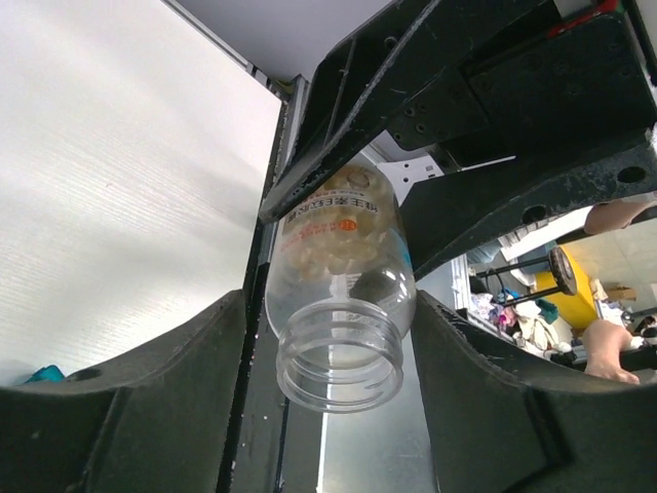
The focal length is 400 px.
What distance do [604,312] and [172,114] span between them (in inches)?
117.53

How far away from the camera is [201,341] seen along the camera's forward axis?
9.9cm

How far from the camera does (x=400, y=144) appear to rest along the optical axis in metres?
0.195

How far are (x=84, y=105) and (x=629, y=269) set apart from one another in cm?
475.2

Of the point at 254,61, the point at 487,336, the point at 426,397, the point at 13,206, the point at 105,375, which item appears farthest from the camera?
the point at 254,61

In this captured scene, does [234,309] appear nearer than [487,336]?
No

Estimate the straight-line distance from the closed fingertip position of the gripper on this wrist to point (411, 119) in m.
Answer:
0.090

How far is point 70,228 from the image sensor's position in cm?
36.2

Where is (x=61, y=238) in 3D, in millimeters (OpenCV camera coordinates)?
(-242, -10, 354)

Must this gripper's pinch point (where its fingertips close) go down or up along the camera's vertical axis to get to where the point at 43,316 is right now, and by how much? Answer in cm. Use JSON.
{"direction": "down", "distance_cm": 3.8}

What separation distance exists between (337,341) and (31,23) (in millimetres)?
481

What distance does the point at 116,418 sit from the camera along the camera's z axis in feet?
0.200

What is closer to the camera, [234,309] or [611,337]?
[234,309]

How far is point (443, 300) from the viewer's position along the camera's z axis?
0.847 m

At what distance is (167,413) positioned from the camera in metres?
0.080

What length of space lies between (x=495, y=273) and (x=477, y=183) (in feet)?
8.745

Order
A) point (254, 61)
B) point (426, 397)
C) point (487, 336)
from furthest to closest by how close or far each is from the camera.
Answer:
point (254, 61) → point (426, 397) → point (487, 336)

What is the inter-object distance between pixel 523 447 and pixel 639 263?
189.17 inches

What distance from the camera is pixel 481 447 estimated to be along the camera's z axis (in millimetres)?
76

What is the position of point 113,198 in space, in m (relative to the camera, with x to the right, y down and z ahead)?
(-0.219, -0.051, 0.399)

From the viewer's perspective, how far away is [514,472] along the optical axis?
6.8 centimetres

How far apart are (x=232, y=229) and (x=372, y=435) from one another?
346 mm

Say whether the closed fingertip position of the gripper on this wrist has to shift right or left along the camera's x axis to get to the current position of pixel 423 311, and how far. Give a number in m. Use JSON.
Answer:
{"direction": "right", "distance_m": 0.030}

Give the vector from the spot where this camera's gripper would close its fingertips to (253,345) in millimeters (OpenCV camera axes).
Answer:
(-91, 94, 319)

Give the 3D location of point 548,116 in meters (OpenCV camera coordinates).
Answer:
(0.078, -0.048, 0.144)

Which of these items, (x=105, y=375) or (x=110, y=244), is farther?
(x=110, y=244)

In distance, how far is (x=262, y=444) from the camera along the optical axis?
17.15 inches
